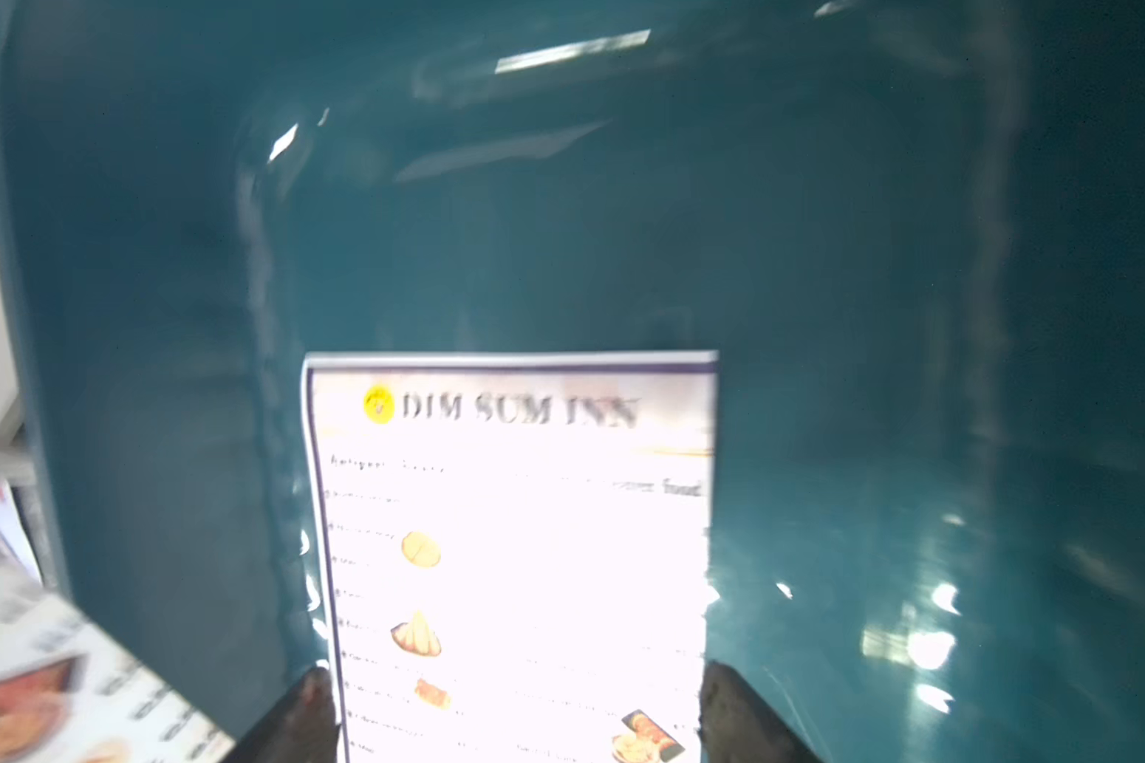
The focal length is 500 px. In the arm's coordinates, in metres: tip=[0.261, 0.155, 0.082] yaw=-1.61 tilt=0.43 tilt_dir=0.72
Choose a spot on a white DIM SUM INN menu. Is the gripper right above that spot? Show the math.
White DIM SUM INN menu: at (514, 478)
Going straight down, the gripper lands at: (577, 562)
Gap right in the picture ≈ -0.020 m
Gap up in the picture ≈ 0.023 m
Picture right, in the arm's axes = (cos(yaw), sin(yaw)) = (cos(-1.61), sin(-1.61)) = (-0.039, -0.999)
Picture up, in the arm's axes = (-sin(yaw), cos(yaw)) = (0.999, -0.039)
Move = gap right × picture right + gap up × picture up = -0.020 × (-0.039, -0.999) + 0.023 × (0.999, -0.039) = (0.024, 0.019) m
Target = tip + move = (0.261, 0.155) + (0.024, 0.019) = (0.285, 0.174) m
Length of the move = √(0.024² + 0.019²) = 0.031 m
Lined up (within 0.02 m)? 0.031 ≥ 0.02, so no
